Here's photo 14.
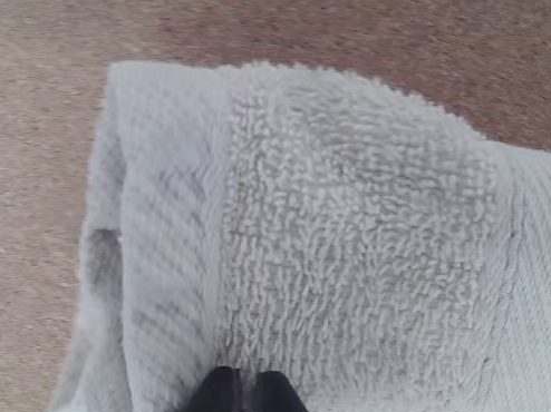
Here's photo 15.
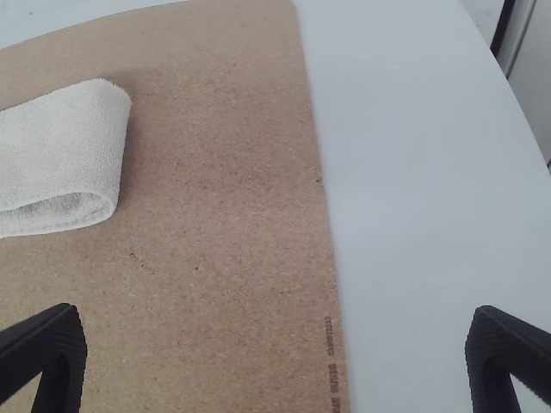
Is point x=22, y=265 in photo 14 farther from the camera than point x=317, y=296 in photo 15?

Nope.

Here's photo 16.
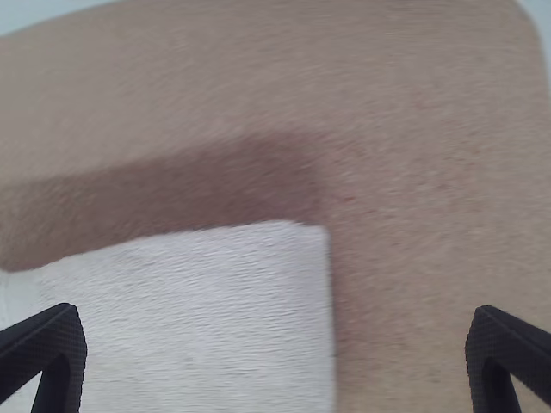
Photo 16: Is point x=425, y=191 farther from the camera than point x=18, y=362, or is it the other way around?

Point x=425, y=191.

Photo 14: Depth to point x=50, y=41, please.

Around 133 millimetres.

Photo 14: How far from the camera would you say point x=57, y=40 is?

Around 133 millimetres.

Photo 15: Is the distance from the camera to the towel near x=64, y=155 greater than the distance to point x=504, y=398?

Yep.

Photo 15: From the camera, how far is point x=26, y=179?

Around 289 millimetres.

